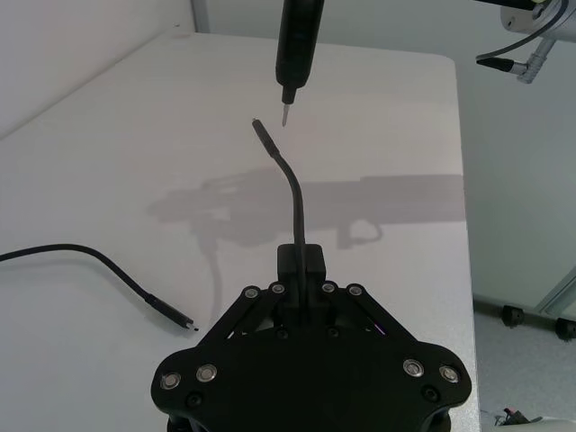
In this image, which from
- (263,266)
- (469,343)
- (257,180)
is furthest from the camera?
(257,180)

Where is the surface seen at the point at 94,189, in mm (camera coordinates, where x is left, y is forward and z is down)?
(191, 348, -28)

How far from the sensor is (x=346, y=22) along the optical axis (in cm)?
65.9

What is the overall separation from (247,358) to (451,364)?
60 mm

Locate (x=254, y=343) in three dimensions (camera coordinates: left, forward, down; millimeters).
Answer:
(10, 111, 39)

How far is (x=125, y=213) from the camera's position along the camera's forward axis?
1.060 feet

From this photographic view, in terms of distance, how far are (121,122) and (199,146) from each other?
12.4 cm

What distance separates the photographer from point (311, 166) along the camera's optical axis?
0.364 m

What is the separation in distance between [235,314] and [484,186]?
2.784 ft

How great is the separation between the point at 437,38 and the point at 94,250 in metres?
0.658

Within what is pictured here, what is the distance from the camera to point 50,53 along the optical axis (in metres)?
0.488

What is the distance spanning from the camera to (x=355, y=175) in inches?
13.81

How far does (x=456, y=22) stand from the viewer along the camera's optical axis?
24.10 inches

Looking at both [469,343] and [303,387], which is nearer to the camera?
[303,387]

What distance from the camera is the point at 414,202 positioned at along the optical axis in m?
0.322

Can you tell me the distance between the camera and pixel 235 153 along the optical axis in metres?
0.386

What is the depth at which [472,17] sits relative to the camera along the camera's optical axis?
60.0 centimetres

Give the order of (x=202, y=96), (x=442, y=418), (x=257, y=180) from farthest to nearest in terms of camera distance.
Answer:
(x=202, y=96) > (x=257, y=180) > (x=442, y=418)

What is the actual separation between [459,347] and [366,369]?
160 mm

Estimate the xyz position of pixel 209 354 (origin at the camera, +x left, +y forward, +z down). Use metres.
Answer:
(0.024, 0.107, 0.042)

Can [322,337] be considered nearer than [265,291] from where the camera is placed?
Yes

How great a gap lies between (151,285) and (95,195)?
132 millimetres
